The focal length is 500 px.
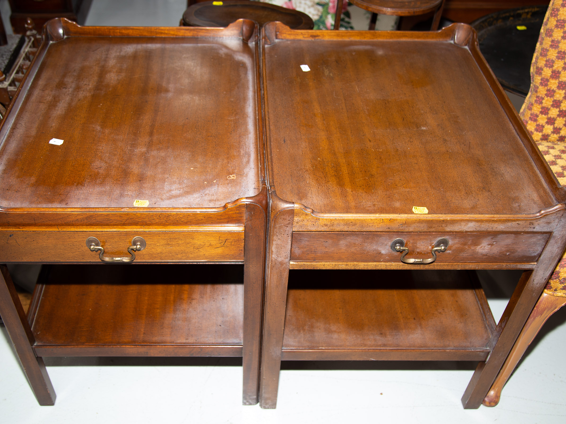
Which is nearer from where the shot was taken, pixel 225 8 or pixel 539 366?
pixel 539 366

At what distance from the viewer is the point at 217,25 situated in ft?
7.49

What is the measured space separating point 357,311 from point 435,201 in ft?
1.69

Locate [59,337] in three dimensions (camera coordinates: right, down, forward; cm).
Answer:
(-62, 35, 136)

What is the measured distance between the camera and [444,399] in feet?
5.16

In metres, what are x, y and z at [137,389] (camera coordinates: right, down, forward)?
(-0.45, 0.56, 1.53)

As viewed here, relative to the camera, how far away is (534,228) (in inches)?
43.5

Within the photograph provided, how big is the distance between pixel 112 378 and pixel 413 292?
3.26 feet

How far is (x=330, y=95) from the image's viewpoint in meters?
1.40

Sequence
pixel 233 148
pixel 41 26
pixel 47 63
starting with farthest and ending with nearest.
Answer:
pixel 41 26, pixel 47 63, pixel 233 148

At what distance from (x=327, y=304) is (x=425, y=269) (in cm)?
40

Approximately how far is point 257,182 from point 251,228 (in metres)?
0.13

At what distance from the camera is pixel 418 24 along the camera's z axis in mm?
3317

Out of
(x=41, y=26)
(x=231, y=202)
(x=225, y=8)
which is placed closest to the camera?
(x=231, y=202)

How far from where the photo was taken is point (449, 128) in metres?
1.32

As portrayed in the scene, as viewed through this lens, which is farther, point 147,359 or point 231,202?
point 147,359

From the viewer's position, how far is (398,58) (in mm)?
1547

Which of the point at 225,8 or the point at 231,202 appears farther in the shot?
the point at 225,8

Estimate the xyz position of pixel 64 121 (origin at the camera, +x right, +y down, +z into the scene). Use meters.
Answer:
(-0.56, -0.23, 1.25)

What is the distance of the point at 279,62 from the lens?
149 cm

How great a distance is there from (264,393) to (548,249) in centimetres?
86

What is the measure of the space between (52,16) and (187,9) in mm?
1076

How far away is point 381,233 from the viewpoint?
1.10 meters
